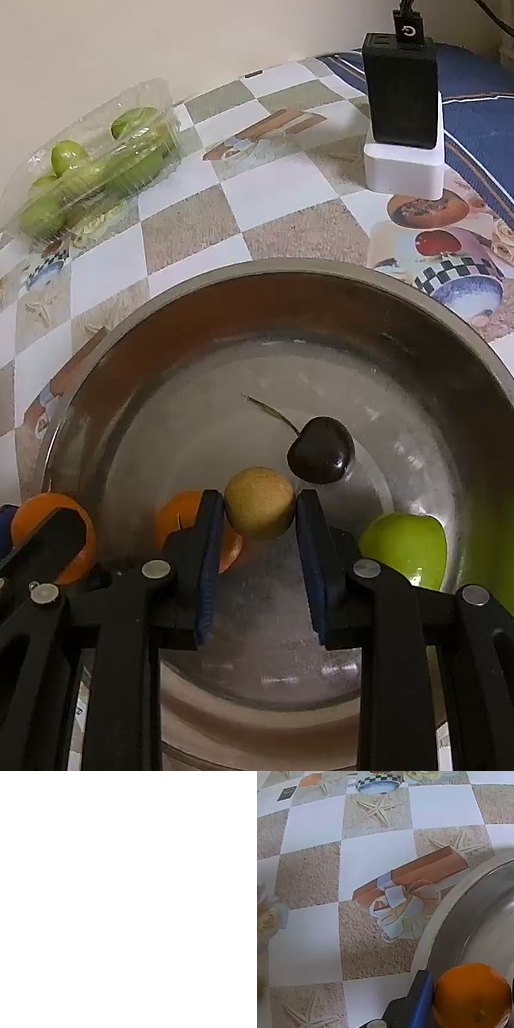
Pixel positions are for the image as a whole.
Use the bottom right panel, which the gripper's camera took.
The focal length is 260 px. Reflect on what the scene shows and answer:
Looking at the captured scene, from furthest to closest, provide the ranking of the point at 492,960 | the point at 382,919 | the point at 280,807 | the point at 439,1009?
the point at 280,807 → the point at 382,919 → the point at 492,960 → the point at 439,1009

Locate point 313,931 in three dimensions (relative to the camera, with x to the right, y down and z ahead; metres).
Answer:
(-0.059, 0.025, 0.203)

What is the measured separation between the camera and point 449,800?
0.243 metres

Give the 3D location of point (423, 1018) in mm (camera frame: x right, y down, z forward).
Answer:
(13, 46, 94)

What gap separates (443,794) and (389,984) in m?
0.190

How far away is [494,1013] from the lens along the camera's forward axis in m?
0.101

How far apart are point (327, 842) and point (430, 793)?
0.376 feet

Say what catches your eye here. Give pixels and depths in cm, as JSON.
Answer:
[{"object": "round orange", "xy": [471, 1003], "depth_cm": 10.2}, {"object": "checked tablecloth", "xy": [388, 813], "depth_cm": 24.5}]

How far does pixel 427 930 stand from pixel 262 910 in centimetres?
15.6

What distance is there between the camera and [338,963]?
0.617 feet

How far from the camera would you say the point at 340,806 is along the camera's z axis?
0.259m

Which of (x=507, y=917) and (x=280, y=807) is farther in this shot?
(x=280, y=807)

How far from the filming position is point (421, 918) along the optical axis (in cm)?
19.2

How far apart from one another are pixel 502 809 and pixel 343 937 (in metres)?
0.192

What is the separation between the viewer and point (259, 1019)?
0.179 meters

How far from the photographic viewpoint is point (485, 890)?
0.168 m

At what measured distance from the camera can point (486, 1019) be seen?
3.95 inches

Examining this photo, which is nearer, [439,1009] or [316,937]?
[439,1009]
